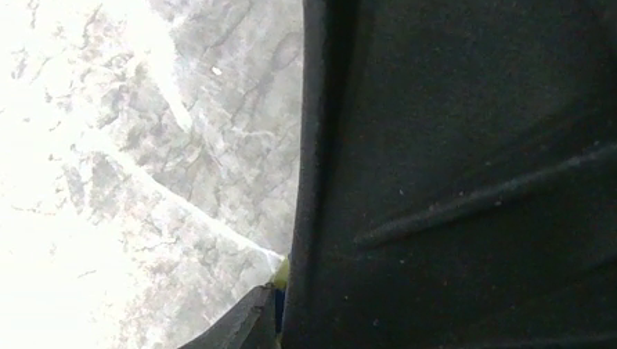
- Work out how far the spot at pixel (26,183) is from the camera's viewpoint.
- I'd say 0.155 m.
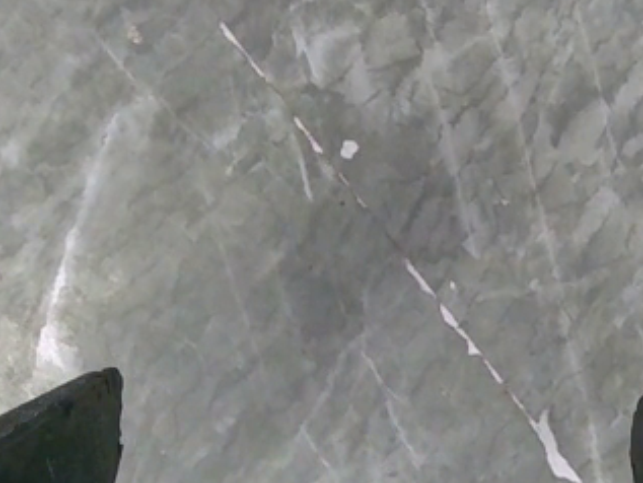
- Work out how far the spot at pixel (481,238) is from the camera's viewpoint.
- I'd say 0.320 m.
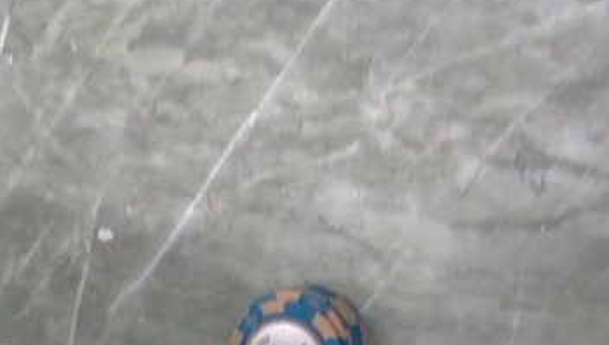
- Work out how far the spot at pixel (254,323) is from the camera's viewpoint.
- I'd say 0.246 m.
